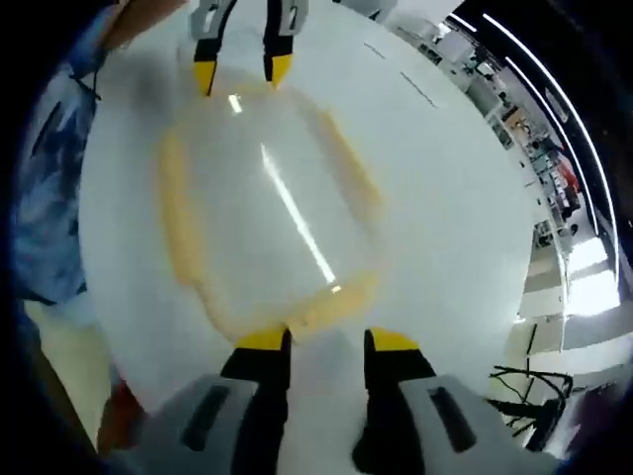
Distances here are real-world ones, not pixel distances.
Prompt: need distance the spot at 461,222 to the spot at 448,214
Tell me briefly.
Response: Estimated: 30 mm.

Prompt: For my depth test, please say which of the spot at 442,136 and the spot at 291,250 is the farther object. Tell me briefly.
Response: The spot at 442,136 is deeper.

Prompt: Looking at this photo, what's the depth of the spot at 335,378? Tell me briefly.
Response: Close to 123 mm.

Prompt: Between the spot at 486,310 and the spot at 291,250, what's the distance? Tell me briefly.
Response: approx 267 mm

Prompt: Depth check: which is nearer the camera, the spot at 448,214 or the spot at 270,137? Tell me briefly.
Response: The spot at 270,137, by the look of it.

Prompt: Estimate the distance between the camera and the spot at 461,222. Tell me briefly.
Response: Close to 232 mm.

